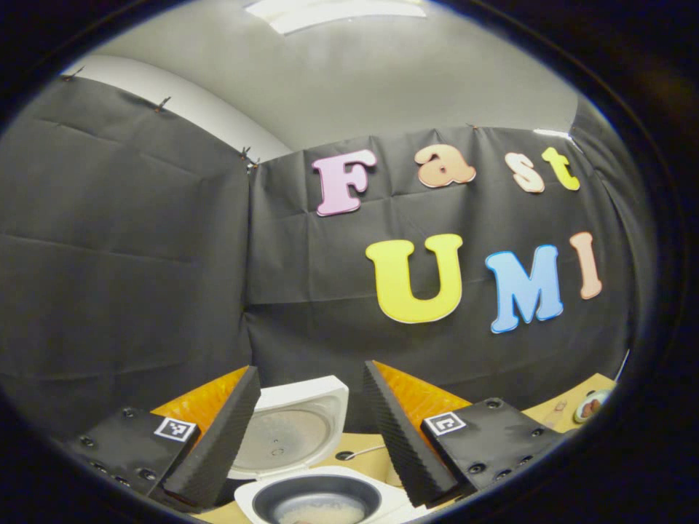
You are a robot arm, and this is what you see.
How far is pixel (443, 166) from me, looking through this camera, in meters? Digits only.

0.871

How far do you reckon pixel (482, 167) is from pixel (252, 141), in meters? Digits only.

2.418

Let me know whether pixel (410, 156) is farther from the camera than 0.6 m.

Yes

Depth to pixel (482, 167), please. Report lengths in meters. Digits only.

0.811

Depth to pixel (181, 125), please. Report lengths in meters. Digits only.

0.683

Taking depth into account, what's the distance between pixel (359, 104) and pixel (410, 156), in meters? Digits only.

1.887

